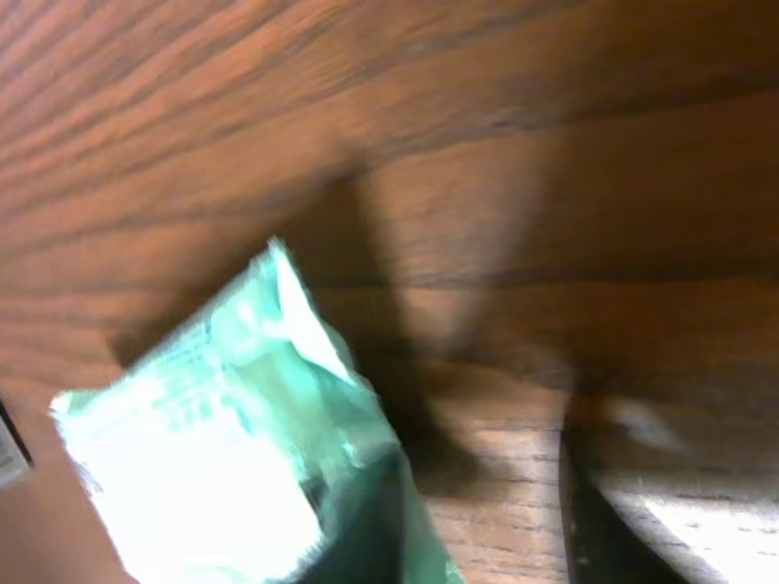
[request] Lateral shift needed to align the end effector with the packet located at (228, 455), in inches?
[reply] left 2.0 in
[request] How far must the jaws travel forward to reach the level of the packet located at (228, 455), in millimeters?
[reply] approx. 15 mm
